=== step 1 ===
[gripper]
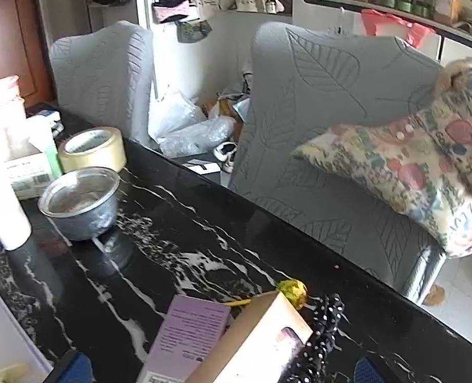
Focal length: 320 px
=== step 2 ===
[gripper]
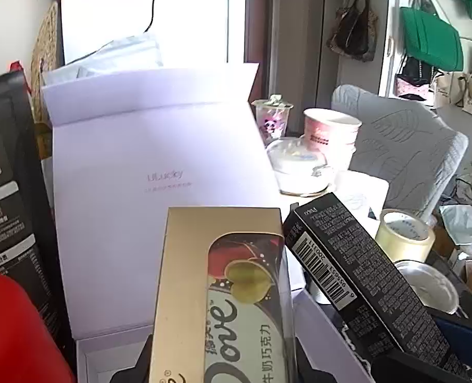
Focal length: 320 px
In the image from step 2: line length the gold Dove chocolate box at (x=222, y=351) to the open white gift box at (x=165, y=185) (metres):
0.23
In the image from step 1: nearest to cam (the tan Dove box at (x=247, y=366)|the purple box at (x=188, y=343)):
tan Dove box
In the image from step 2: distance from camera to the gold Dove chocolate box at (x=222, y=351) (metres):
0.08
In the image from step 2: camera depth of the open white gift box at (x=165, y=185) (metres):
0.30
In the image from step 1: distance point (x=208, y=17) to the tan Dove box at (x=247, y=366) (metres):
2.19
